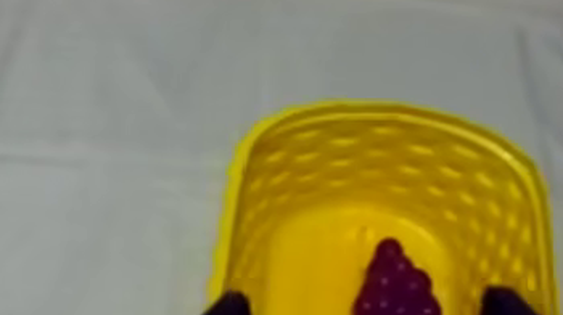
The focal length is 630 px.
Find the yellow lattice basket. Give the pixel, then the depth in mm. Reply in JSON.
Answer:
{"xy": [316, 127], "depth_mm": 363}

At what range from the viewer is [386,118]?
0.36 metres

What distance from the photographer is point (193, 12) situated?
1.762 feet

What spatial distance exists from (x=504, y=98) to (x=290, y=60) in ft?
0.60

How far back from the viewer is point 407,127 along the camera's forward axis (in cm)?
36.7

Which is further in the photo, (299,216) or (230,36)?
(230,36)

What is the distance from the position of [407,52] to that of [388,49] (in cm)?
1.7

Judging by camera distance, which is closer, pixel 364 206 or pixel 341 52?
pixel 364 206

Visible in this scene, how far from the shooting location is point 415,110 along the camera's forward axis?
0.36 meters

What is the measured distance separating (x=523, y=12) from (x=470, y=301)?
0.31m

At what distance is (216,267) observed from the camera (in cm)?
29.8

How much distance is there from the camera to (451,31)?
53.9cm

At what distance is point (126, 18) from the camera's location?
0.53 meters

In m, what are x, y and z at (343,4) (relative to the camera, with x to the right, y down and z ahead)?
(0.054, -0.138, 0.549)

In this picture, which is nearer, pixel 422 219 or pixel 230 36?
pixel 422 219

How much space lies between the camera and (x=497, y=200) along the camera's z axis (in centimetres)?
37.1

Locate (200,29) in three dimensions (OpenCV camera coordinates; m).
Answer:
(-0.071, -0.108, 0.525)

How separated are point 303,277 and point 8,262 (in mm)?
209
